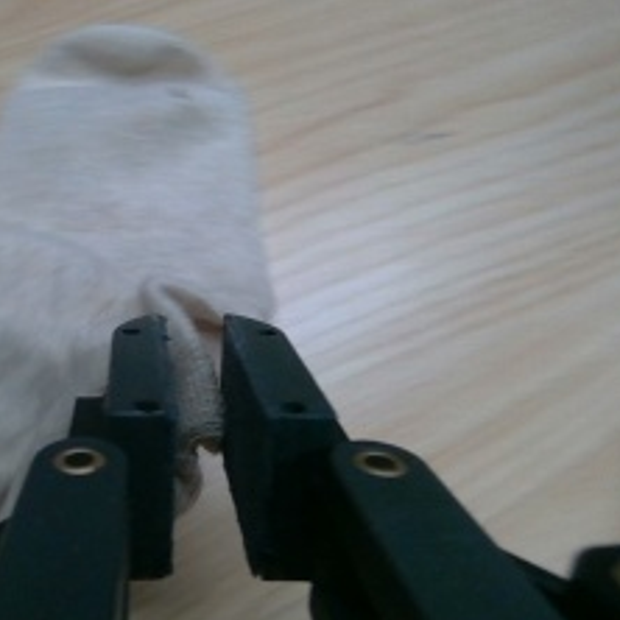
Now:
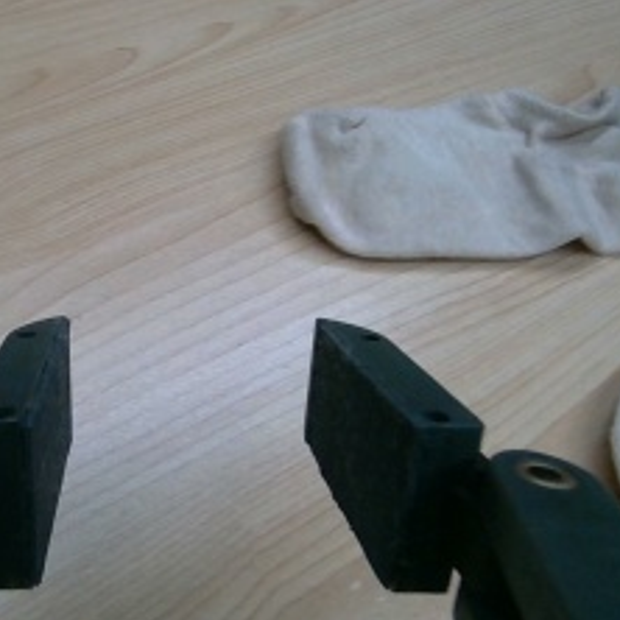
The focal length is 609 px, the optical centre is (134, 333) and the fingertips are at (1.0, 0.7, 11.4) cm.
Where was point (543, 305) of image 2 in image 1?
[614, 285]
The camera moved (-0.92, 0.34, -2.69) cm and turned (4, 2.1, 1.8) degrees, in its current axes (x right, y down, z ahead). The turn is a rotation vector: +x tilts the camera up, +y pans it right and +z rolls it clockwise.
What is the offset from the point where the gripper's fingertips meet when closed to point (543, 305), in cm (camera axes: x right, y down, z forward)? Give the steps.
Same point in image 1: (614, 285)
Lens distortion: small
Corrected for the turn = (614, 285) rotated by (-4, -2.1, -1.8) degrees = (576, 314)
Disparity in x = 576 - 543 = 33 px
Pixels from centre = 576 - 134 = 442 px
Depth = (focal length * move right - pixels from centre * move ahead) / disparity = (609 * (-0.92) - 442 * (-2.69)) / 33 = (-560.28 - (-1188.98)) / 33 = 628.7 / 33 = 19.1 cm
Right of the camera ~ 13.0 cm
Down from the camera ~ -0.9 cm
From the fingertips = (right, down, depth) - fingertips = (13.0, -0.9, 19.1) - (1.0, 0.7, 11.4) = (12.0, -1.6, 7.7) cm
Would the fingertips close on that exact spot? no
